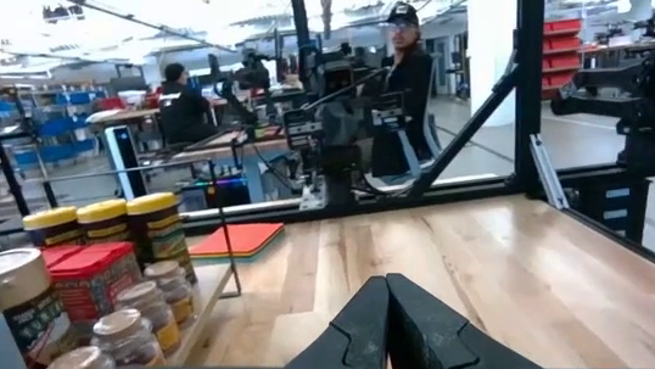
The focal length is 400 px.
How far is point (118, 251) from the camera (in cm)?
35.9
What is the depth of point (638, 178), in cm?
73.3
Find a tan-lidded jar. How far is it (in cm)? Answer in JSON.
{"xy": [141, 297], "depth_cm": 31.6}
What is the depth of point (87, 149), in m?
4.13
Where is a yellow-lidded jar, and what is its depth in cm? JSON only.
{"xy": [51, 225], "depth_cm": 40.0}
